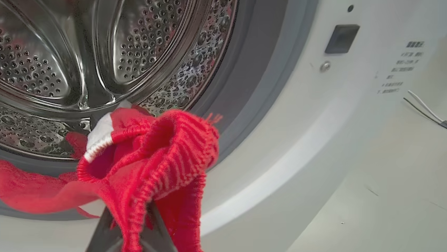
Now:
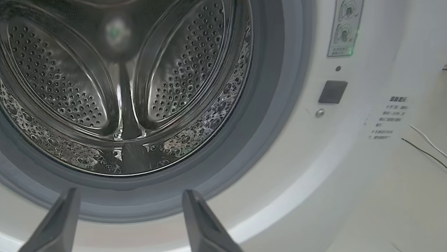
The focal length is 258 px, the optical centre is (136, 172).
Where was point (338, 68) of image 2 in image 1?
[350, 7]
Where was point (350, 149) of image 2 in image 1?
[354, 107]
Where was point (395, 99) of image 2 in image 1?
[412, 45]
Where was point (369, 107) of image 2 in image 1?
[381, 55]
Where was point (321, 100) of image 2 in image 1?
[328, 51]
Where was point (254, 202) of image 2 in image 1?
[246, 175]
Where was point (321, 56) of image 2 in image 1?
out of view
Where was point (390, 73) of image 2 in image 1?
[411, 13]
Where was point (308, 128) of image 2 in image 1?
[310, 86]
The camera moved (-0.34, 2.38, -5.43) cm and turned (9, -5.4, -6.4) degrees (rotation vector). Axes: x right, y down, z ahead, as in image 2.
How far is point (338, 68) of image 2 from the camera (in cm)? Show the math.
In image 1: (350, 7)
Lens distortion: too large to triangulate
Estimated depth ≈ 23.0 cm
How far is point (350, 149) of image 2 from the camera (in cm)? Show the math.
In image 1: (354, 107)
Lens distortion: too large to triangulate
Estimated depth ≈ 27.0 cm
